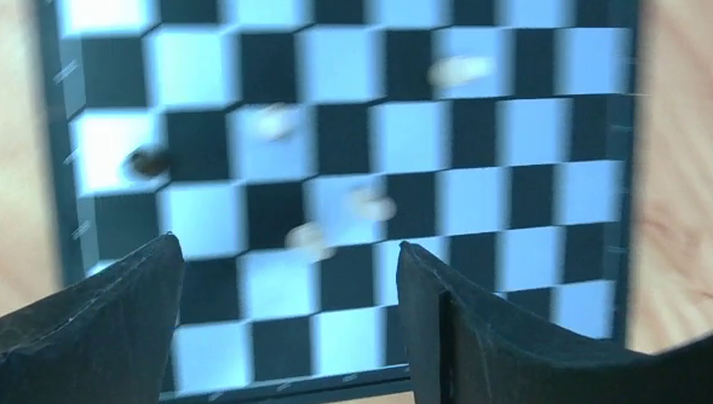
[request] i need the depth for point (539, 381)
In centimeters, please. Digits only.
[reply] 5.9
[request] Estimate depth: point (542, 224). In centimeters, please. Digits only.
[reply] 30.0
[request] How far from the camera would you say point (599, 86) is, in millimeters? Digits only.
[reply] 297
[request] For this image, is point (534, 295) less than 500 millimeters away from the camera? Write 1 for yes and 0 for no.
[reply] 1
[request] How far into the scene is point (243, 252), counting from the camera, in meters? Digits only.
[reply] 0.255
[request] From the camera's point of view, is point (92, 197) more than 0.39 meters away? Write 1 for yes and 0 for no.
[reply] 0
